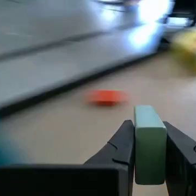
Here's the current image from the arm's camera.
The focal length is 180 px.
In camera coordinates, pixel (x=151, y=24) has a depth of 97.3 inches.
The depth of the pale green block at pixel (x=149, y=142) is 3.1 inches.
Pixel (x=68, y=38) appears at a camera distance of 76.3 inches.
